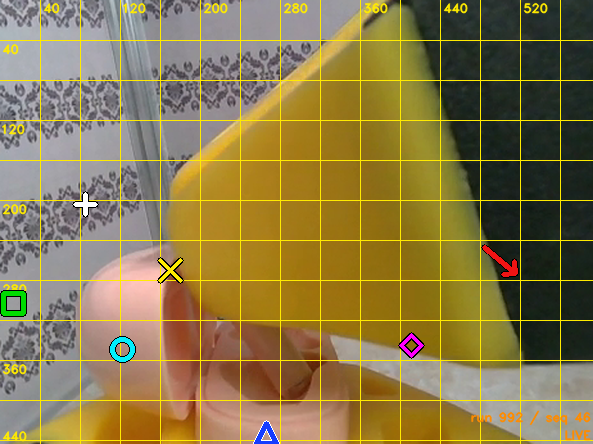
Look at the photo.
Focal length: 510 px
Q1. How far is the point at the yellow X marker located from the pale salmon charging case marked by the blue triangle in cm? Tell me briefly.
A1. About 2.5 centimeters.

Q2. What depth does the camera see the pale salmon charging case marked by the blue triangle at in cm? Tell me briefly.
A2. 6.6 centimeters or so.

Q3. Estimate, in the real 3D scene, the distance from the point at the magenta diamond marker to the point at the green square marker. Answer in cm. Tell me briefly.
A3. Looks like 61.9 centimeters.

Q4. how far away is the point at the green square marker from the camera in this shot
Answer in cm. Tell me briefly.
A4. About 56.4 centimeters.

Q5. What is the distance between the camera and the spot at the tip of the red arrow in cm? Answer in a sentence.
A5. It's roughly 4.6 centimeters from the lens.

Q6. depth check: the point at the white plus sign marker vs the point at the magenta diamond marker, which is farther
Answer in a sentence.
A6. It would be the point at the white plus sign marker.

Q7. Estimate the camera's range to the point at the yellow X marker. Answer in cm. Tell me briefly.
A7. 7.0 centimeters or so.

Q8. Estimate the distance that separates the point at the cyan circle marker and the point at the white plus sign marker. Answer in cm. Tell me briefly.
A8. Straight line: 65.4 centimeters.

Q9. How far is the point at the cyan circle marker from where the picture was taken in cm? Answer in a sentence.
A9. It's about 6.8 centimeters away.

